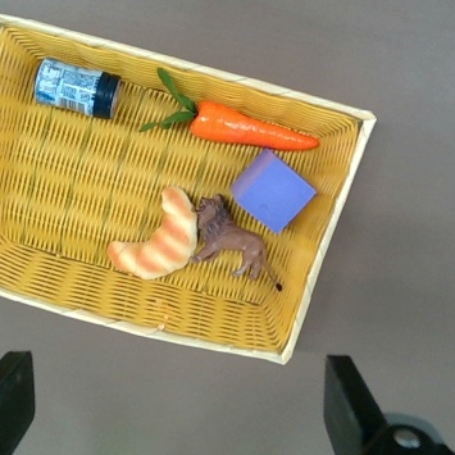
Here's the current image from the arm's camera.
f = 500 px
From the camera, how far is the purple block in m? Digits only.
0.506
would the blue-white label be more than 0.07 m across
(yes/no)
No.
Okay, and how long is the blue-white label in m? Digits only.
0.059
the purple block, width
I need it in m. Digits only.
0.075
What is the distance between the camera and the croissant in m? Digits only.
0.554
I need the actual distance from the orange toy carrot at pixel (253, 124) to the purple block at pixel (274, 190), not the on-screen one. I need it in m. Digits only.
0.075
